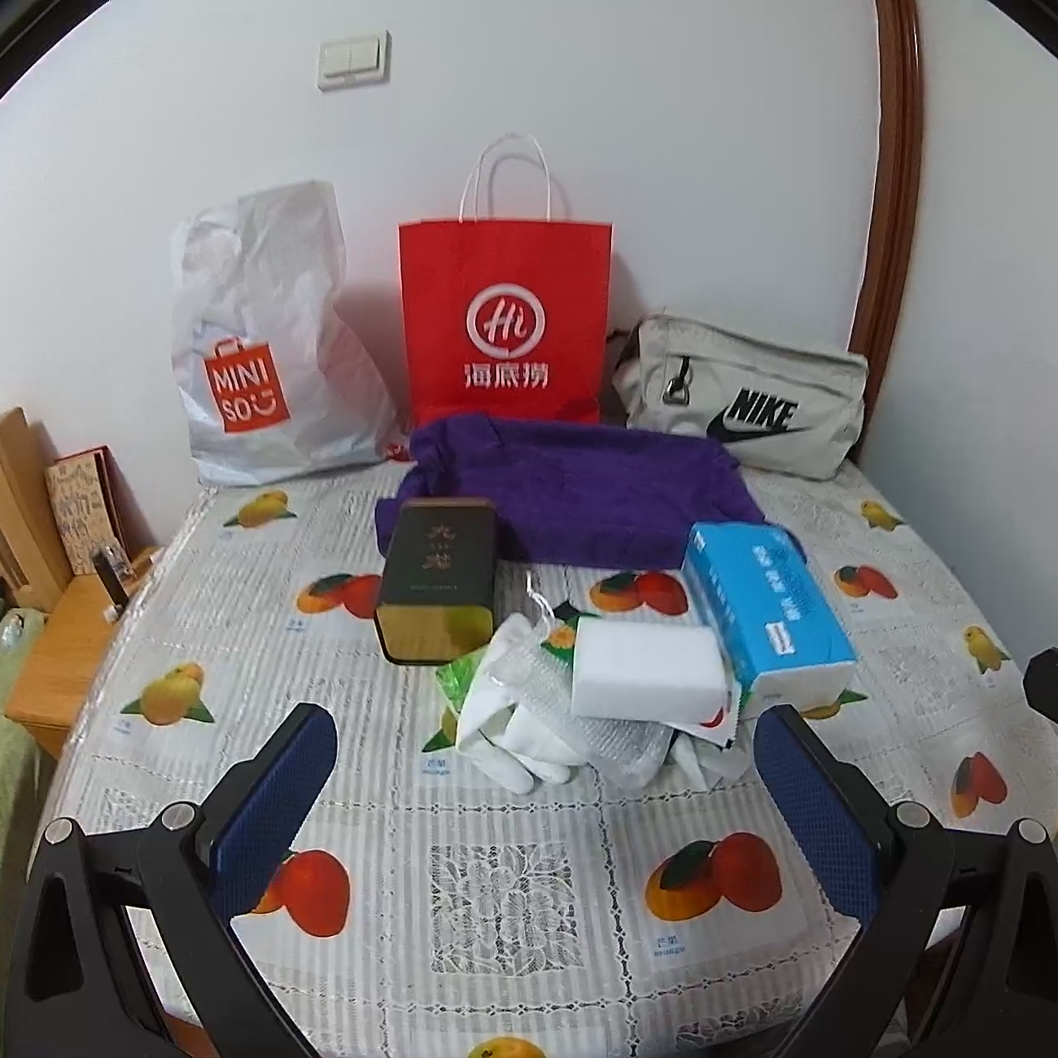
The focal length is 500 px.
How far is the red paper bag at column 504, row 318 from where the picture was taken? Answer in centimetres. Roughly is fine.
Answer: 50 cm, roughly.
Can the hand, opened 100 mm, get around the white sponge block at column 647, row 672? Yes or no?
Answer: yes
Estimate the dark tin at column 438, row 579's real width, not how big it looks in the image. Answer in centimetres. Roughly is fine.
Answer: Something like 8 cm.
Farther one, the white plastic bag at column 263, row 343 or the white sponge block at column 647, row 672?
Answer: The white plastic bag is further away.
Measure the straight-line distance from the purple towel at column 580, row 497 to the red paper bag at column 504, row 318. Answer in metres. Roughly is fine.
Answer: roughly 0.21 m
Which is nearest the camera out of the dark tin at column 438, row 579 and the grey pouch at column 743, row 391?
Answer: It's the dark tin.
